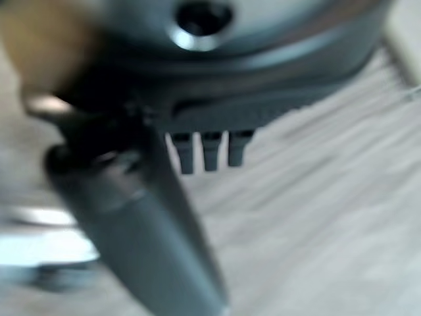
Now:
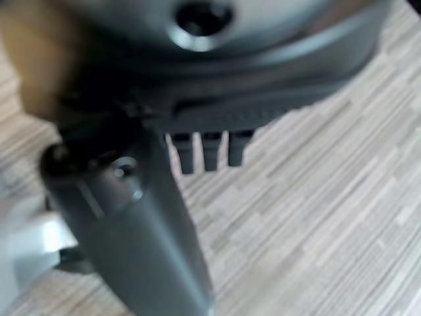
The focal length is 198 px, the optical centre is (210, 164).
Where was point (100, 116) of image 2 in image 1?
on the gripper
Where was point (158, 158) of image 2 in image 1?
on the gripper
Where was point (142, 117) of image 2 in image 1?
on the gripper
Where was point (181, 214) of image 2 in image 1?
on the gripper
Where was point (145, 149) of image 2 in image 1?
on the gripper
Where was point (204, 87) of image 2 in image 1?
on the gripper
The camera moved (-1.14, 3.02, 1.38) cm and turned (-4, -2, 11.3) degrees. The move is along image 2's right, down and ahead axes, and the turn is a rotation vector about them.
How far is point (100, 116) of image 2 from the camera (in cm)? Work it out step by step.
Match in image 1: it moves with the camera, so can't triangulate
Depth by eye ≈ 5.4 cm
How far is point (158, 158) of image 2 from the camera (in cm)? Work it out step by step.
Match in image 1: it moves with the camera, so can't triangulate
Depth by eye ≈ 6.5 cm
